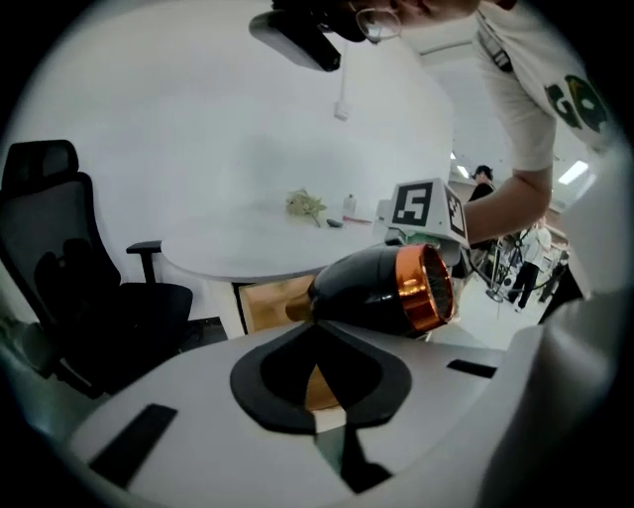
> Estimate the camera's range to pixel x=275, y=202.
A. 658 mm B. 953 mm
A. 658 mm
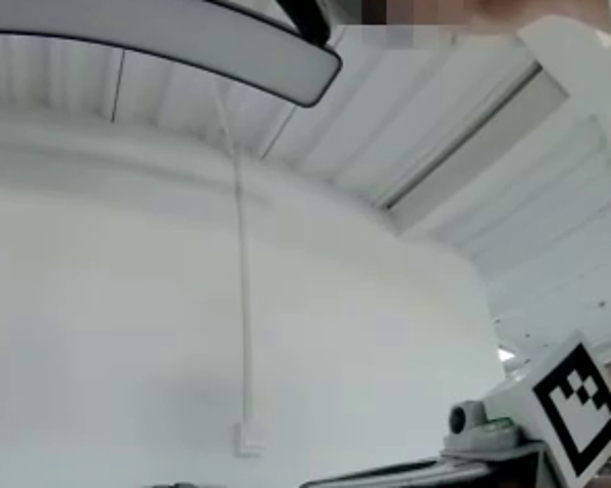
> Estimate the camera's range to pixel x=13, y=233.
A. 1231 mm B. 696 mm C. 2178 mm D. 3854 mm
B. 696 mm
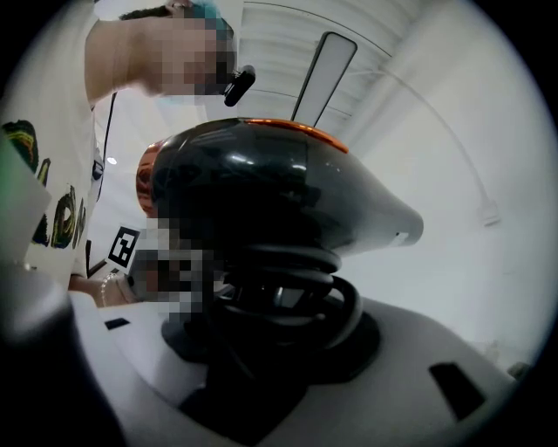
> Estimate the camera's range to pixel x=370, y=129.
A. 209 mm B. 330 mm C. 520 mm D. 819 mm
D. 819 mm
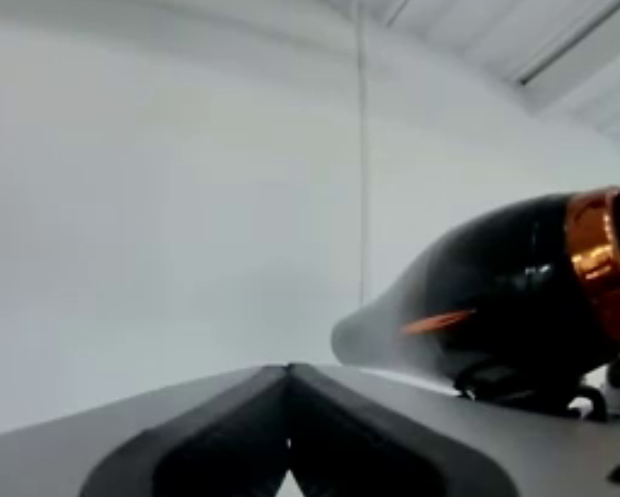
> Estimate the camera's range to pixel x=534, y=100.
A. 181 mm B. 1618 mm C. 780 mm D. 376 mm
B. 1618 mm
